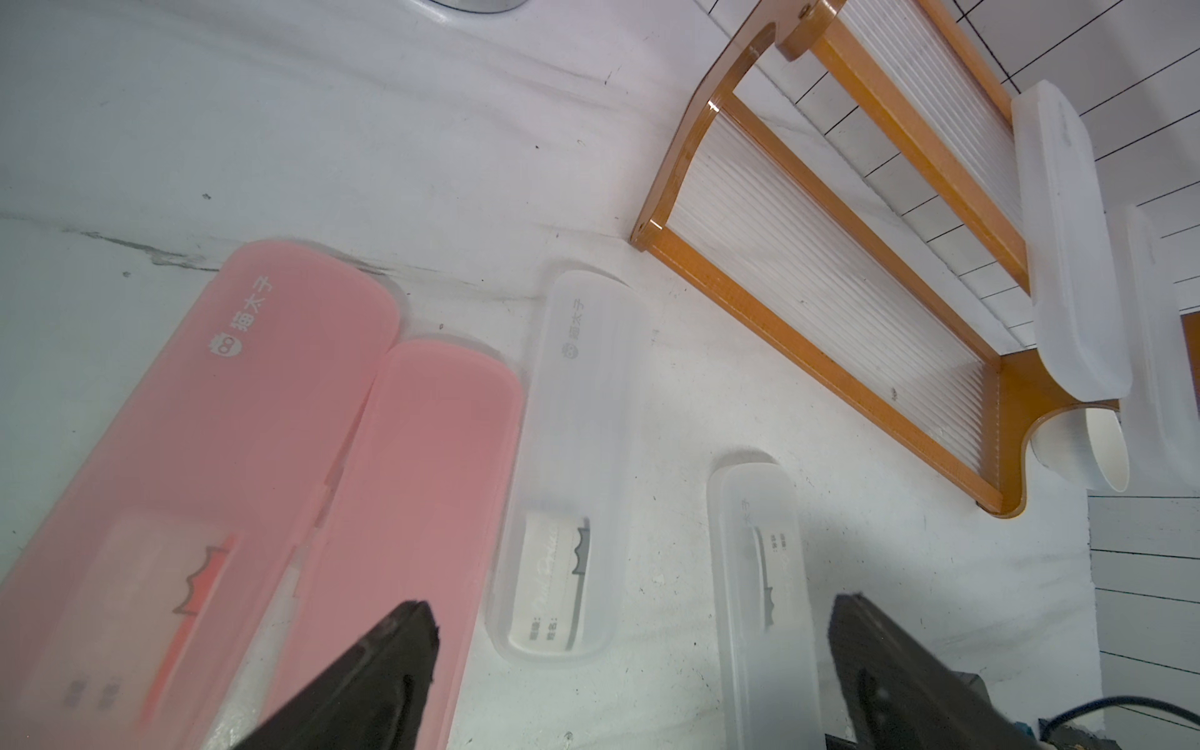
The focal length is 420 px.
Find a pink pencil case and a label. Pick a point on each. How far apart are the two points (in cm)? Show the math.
Pink pencil case: at (406, 537), depth ≈ 20.4 cm
Label: at (547, 602), depth ≈ 23.8 cm
Gap in the image plane ≈ 7.8 cm
Depth gap = 23.8 - 20.4 = 3.4 cm
Total distance = √(gap in the image plane² + depth gap²) = √(7.8² + 3.4²) = 8.5 cm
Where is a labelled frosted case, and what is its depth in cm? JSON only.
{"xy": [560, 560], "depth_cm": 24.5}
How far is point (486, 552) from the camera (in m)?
0.224
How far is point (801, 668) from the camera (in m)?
0.314
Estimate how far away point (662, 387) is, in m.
0.304
